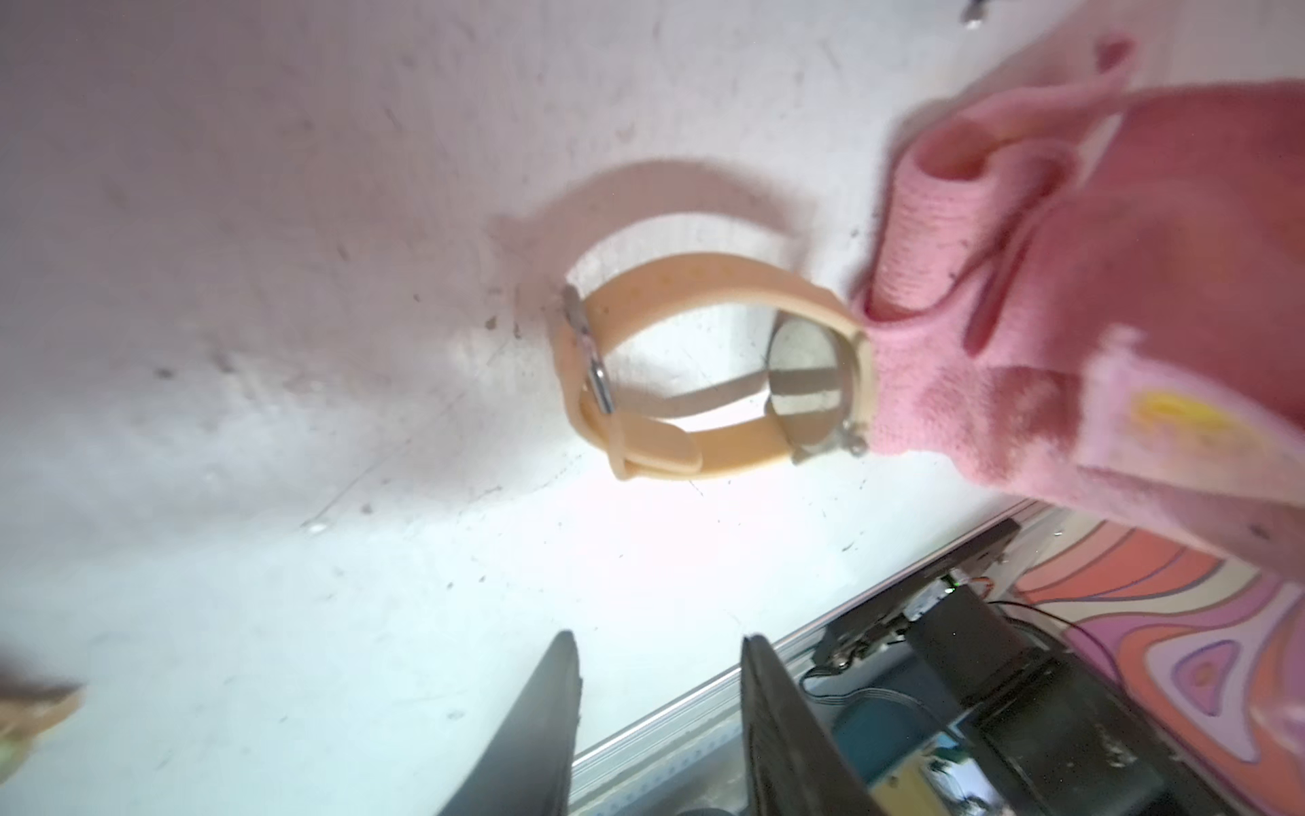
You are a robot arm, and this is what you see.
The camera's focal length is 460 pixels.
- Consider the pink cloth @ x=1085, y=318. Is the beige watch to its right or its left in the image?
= left
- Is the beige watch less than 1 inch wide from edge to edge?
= Nope.
